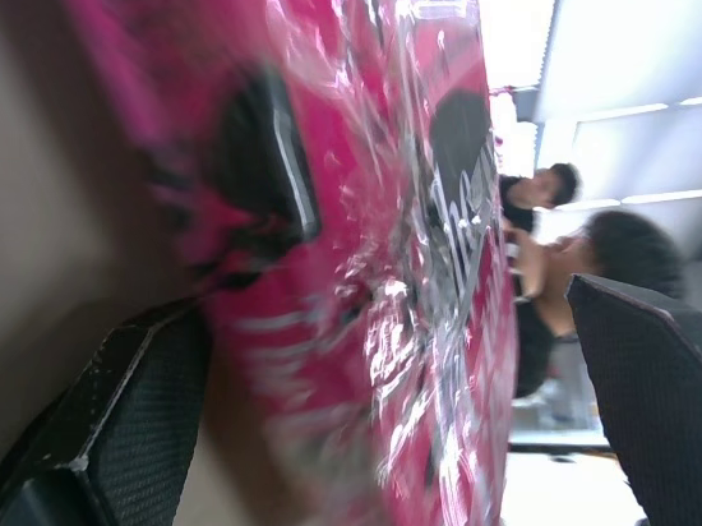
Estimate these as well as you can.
Looking at this photo, what's the depth of the spot at <683, 398> (centimetres)? No need to be exact. Don't use digits.
Seven centimetres.
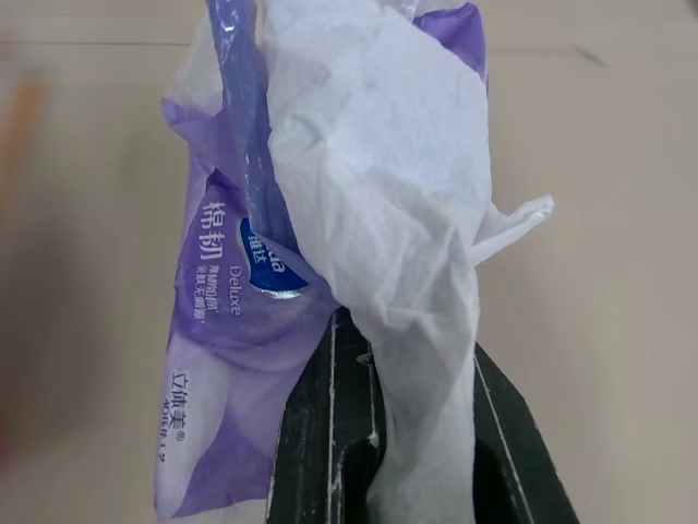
Looking at this photo, what's the depth of the spot at <477, 93> (centimetres)? No need to be exact. Don't use digits.
Nine centimetres.
